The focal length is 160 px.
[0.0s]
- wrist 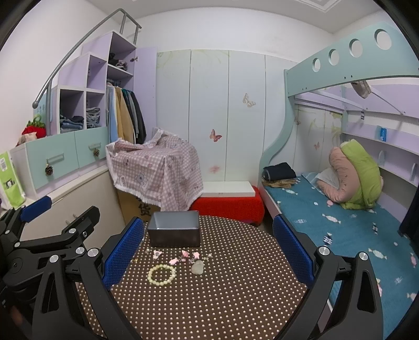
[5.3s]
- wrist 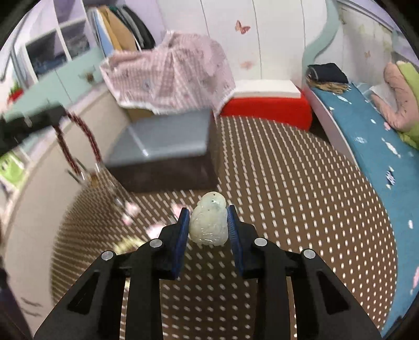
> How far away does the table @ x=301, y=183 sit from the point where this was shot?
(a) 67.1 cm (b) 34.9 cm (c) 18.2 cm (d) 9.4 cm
c
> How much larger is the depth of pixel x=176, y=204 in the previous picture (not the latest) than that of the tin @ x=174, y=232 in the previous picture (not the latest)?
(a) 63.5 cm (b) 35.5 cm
a
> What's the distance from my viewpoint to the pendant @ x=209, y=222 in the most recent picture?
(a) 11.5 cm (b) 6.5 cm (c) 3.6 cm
a
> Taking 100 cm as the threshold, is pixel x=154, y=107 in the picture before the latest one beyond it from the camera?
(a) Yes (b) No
a
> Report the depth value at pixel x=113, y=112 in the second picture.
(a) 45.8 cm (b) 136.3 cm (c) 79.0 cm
c
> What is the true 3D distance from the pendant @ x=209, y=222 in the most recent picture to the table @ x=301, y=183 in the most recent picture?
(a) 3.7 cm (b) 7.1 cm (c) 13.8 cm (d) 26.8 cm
c
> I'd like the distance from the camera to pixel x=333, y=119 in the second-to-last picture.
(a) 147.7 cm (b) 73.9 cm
a
